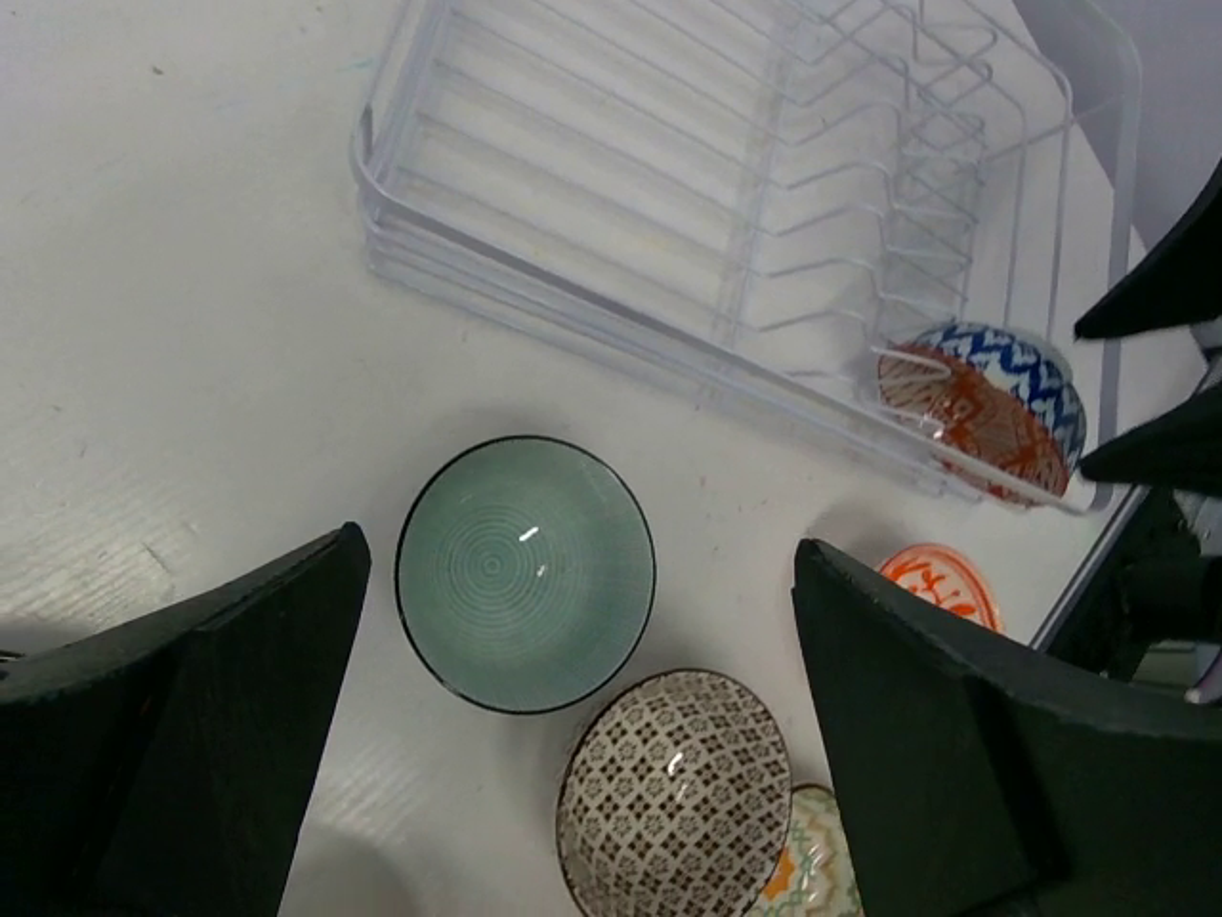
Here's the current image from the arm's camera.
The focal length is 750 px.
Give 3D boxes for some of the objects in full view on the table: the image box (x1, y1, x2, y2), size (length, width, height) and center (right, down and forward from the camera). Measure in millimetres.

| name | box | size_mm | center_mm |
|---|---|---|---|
| green plate | [395, 437, 655, 713] | [109, 107, 54] | [-43, 50, 331] |

